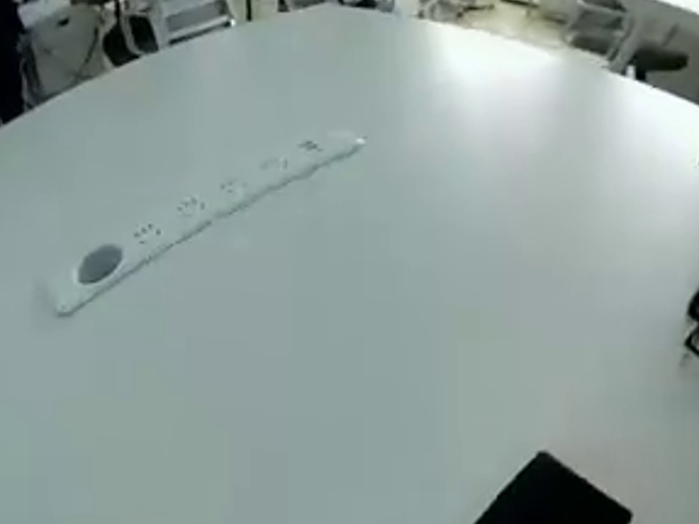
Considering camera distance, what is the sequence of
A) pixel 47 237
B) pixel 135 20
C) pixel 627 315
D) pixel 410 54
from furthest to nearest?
pixel 135 20 → pixel 410 54 → pixel 47 237 → pixel 627 315

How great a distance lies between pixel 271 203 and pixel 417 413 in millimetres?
219

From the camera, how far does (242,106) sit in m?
0.572

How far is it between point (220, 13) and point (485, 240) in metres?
2.781

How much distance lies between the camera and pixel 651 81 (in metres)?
1.905

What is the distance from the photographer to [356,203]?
0.392 metres

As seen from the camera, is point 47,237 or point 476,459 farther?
point 47,237

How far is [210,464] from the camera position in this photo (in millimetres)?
231

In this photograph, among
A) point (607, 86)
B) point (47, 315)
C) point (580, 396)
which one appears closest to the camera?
point (580, 396)

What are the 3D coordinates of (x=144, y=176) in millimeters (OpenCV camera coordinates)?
(-197, -82, 461)

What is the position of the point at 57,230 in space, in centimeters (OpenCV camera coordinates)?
(-26.6, -3.5, 41.1)

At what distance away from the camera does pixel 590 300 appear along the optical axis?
293mm

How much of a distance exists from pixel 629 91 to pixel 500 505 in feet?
2.029

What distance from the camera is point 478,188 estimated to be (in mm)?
399

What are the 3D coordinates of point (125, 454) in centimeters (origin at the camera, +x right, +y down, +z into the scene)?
(-12.2, 9.3, 23.8)

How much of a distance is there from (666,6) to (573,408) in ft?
6.511

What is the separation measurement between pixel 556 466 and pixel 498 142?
0.348 m

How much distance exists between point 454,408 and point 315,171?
0.838ft

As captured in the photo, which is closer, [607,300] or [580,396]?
[580,396]

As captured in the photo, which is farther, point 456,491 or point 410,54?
point 410,54

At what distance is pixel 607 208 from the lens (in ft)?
1.218

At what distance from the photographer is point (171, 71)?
2.383ft

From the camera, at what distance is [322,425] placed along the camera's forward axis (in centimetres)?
24.4
